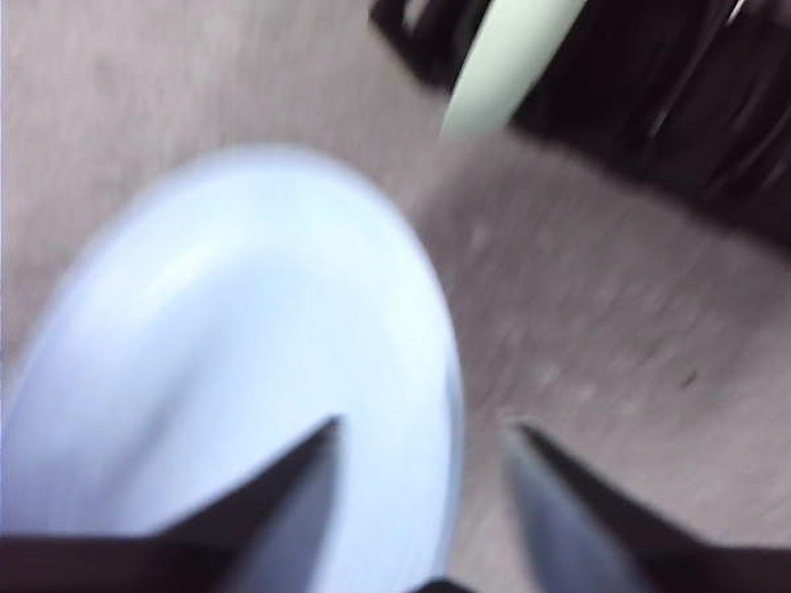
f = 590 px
Prompt: Estimate the distance between the fingertips and the rack located at (738,119). Give it in mm. Reply in plain English.
Response: I'd put it at 277 millimeters.

Prompt: Side of the green plate located at (508,59) with respect to the end effector: left or right? Reply in plain English.
Response: The answer is right.

Prompt: depth from camera for the green plate located at (508,59)
Give it in mm. Reply in plain English.
Response: Depth: 227 millimeters.

Prompt: how far up or down should you move the gripper, in its own frame, to line up on the green plate located at (508,59)? Give it in mm. Reply in plain English.
Response: Should be 81 millimeters up.

